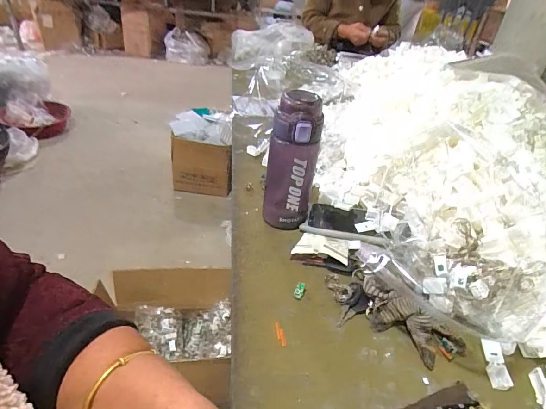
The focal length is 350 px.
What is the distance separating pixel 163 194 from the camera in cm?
171.7

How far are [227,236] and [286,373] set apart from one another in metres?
1.256

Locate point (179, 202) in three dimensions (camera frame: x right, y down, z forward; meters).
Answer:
(-0.457, -0.011, 1.750)

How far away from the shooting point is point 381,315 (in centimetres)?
42.8

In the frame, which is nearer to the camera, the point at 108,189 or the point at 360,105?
the point at 360,105

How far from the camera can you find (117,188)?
1.789 m

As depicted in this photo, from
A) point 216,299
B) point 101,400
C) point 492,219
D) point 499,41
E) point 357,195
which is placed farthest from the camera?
point 499,41

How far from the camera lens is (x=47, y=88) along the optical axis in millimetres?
2081

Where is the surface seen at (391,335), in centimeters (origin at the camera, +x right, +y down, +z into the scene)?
(14.4, 15.9, 42.4)

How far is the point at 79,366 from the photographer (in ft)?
0.856

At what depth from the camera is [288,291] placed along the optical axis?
1.497ft

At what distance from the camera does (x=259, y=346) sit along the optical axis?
394 mm

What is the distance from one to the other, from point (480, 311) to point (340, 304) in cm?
17.0

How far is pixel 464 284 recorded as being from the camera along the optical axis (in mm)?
416

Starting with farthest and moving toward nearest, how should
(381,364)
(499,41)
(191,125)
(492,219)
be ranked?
(499,41) → (191,125) → (492,219) → (381,364)

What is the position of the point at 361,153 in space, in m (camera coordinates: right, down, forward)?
(0.175, -0.101, 0.690)

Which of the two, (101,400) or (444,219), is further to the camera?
(444,219)

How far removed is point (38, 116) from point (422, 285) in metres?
2.328

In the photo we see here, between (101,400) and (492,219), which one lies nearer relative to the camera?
(101,400)

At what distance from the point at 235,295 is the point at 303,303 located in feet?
0.286

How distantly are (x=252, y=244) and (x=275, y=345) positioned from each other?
0.166 meters

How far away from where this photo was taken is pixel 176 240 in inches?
61.57

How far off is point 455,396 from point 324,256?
0.221 m
